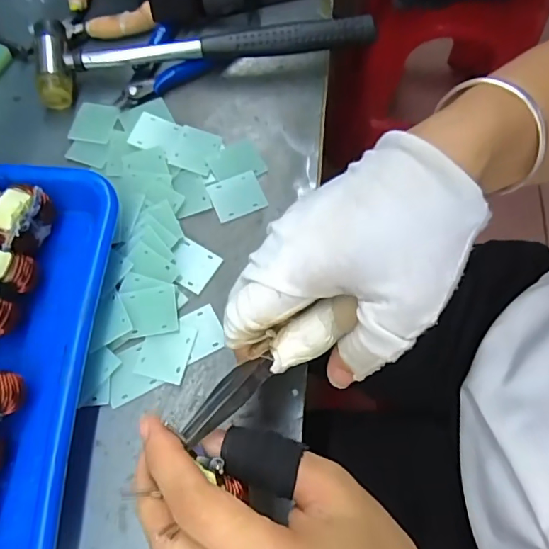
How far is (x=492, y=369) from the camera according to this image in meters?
0.379

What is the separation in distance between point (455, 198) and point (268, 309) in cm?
8.8

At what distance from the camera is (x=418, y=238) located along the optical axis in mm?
192

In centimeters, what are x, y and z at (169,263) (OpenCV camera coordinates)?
(-6.7, -0.7, 30.4)

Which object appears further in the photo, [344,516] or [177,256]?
[177,256]

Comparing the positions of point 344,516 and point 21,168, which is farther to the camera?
point 21,168

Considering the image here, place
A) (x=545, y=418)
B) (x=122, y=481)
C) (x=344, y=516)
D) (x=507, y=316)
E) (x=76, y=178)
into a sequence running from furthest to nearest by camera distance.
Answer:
(x=507, y=316), (x=545, y=418), (x=76, y=178), (x=122, y=481), (x=344, y=516)

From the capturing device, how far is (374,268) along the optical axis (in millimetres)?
190

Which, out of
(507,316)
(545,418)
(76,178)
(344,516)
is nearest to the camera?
(344,516)

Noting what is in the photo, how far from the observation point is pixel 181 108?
1.175ft

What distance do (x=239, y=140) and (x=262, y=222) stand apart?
6.8cm

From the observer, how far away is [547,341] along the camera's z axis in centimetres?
36.3

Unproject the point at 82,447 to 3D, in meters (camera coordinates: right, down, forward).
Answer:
(-0.107, 0.096, 0.264)

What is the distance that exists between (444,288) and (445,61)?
4.902ft

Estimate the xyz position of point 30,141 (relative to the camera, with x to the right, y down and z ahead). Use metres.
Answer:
(-0.182, -0.099, 0.352)

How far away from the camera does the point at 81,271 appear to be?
30.1 cm

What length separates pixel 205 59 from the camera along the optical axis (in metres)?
0.361

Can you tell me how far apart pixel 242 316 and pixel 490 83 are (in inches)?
6.49

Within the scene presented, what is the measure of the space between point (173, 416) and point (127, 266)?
0.320 feet

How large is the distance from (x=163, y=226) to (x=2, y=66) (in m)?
0.207

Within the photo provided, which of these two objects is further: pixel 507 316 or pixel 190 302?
pixel 507 316

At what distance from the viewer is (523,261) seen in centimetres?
48.1

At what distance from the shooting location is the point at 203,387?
280 millimetres
